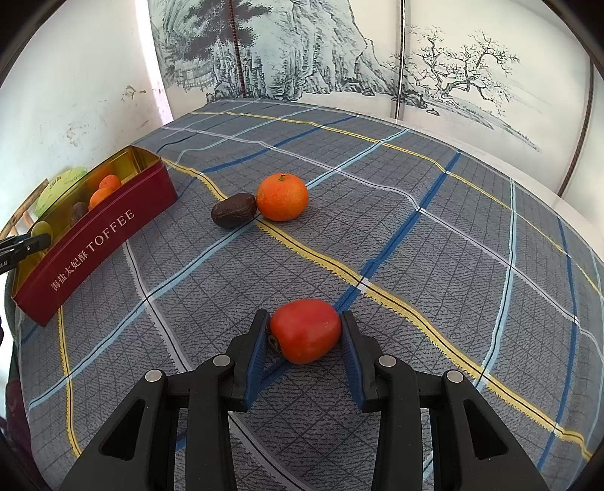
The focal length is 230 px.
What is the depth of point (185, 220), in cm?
19.8
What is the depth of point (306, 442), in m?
0.09
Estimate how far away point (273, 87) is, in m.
0.57
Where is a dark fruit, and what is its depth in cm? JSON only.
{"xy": [229, 213], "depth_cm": 16.6}
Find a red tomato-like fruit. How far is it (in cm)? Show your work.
Pixel: (307, 328)
Opposite edges: (278, 344), (336, 311)
Size in the image = √((336 − 278)² + (344 − 311)²) = 67 px
Physical size ≈ 3.2 cm
Depth = focal length × physical size ÷ size in the image = 230 × 3.2 ÷ 67 = 11.0 cm
